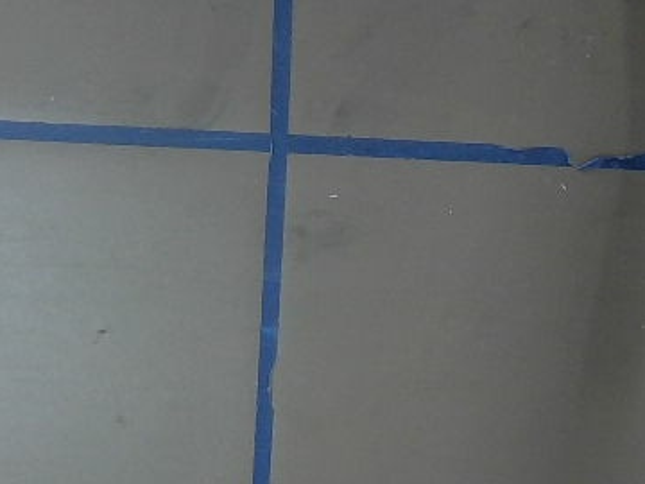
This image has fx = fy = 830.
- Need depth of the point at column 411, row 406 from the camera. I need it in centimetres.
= 47
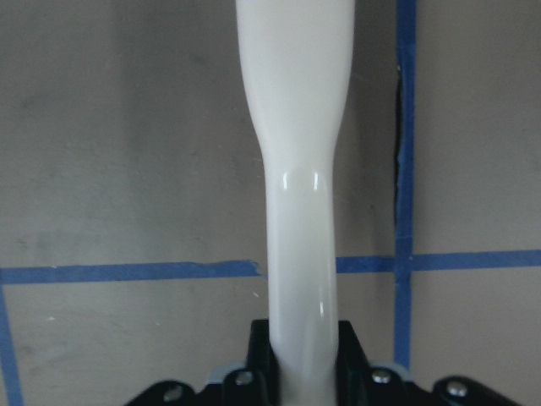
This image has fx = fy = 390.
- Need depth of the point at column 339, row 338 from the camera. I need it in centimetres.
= 14
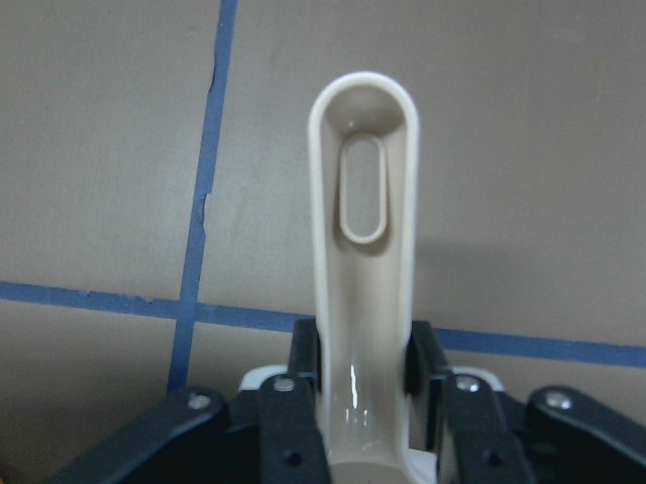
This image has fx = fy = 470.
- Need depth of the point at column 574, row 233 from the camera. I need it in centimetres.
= 23
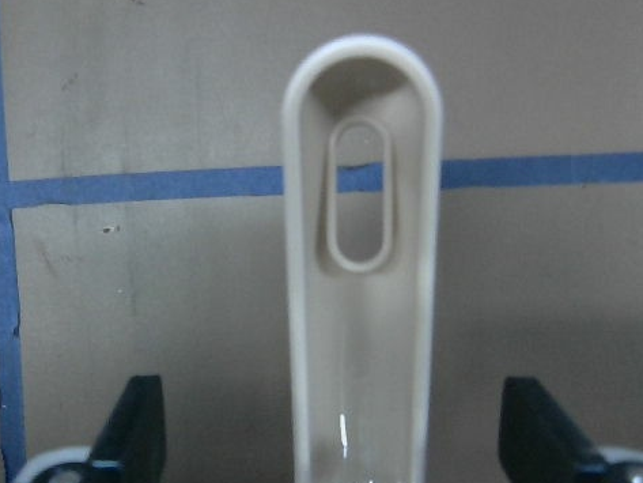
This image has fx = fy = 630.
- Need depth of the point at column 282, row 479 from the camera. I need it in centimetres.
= 22
